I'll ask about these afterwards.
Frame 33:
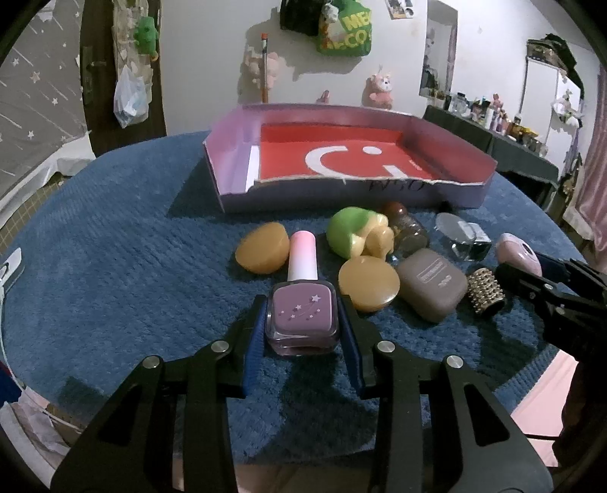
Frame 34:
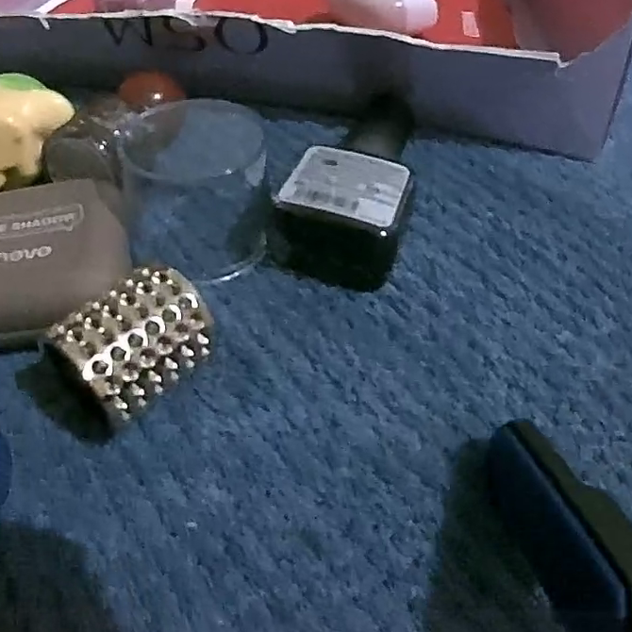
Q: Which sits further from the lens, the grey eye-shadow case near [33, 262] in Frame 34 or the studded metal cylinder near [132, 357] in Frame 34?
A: The grey eye-shadow case.
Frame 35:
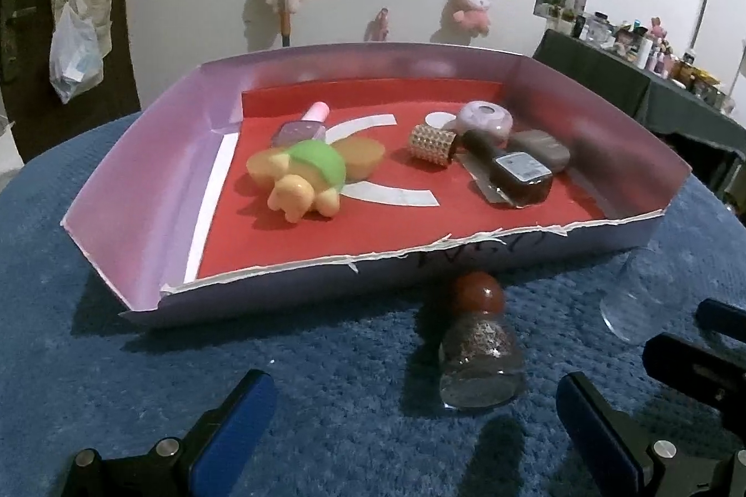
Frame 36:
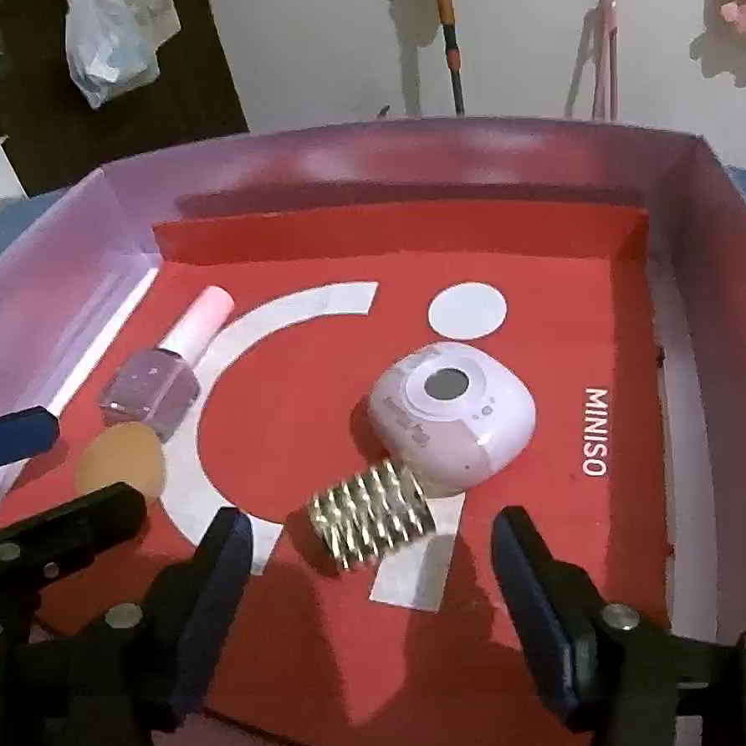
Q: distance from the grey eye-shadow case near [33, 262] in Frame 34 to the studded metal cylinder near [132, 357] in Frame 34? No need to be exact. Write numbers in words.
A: Four centimetres.
